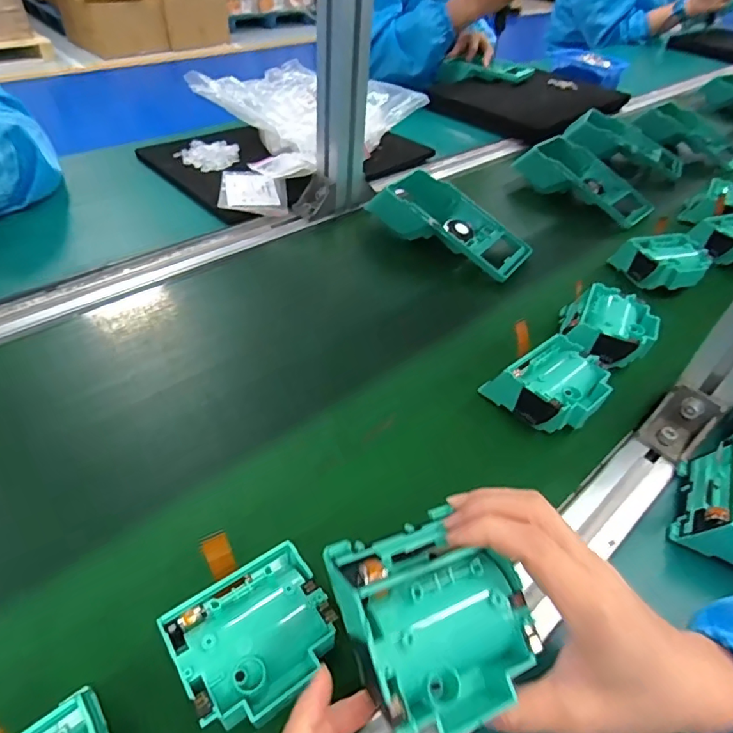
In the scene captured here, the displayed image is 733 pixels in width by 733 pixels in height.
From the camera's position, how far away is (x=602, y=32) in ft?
5.41

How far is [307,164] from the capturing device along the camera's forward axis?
23.78 inches

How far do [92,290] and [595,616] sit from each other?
1.593 feet

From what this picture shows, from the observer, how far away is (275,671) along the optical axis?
9.41 inches

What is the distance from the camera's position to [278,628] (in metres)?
0.25

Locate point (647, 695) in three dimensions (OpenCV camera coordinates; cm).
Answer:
(11.4, 13.3, 20.5)

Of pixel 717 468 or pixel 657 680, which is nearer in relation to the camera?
pixel 657 680

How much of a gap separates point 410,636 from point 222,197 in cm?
54.3

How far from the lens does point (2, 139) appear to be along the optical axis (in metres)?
0.52

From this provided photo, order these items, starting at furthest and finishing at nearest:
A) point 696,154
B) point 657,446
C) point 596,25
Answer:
point 596,25, point 696,154, point 657,446

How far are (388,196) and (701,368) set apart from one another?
1.167 feet

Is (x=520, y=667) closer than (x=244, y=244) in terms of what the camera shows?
Yes

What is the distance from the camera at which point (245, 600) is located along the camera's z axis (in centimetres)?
25.8

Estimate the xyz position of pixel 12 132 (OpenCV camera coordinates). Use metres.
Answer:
(-0.369, -0.244, 0.531)

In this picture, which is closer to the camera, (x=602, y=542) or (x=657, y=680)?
(x=657, y=680)

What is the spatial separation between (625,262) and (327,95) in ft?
1.24

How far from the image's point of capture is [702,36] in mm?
1807

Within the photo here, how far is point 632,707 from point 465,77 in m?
1.09

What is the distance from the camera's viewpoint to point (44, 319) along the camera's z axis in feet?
1.50

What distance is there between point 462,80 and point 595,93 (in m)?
0.28

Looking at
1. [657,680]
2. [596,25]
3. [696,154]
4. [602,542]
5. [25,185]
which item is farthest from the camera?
[596,25]

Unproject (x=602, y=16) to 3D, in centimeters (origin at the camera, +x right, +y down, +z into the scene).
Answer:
(76.3, -113.2, 164.8)

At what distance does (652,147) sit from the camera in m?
0.83
